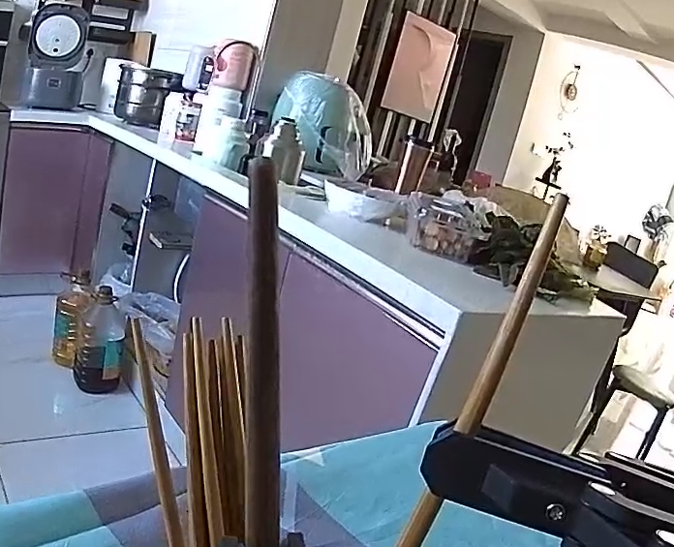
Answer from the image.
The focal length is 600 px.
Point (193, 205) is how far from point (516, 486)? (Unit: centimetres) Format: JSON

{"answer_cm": 151}

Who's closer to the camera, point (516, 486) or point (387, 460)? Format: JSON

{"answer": "point (516, 486)"}

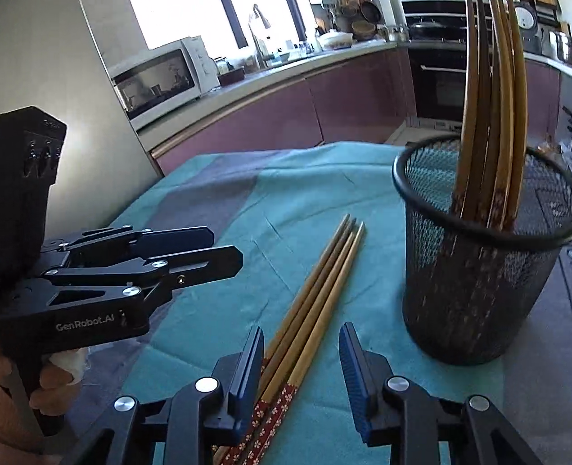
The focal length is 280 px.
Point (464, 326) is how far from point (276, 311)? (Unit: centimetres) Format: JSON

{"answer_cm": 11}

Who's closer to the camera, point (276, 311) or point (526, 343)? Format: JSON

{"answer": "point (526, 343)"}

